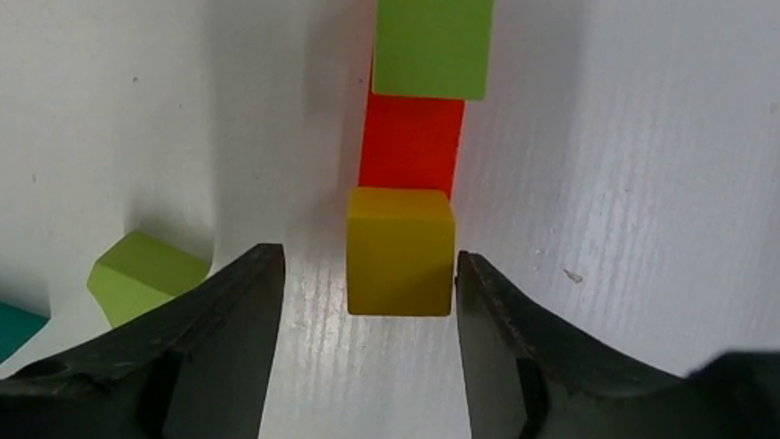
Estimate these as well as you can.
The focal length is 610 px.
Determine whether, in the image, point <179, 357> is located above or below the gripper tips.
Below.
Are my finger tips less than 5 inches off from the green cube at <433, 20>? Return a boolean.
True
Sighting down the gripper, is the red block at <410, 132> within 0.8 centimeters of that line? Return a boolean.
False
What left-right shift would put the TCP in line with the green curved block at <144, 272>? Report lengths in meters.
0.058 meters to the left.
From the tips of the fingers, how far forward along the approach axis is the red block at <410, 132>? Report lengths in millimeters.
About 30 millimeters.
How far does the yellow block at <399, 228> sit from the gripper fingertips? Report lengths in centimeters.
About 1.8 centimeters.
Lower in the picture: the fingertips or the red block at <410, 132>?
The fingertips.
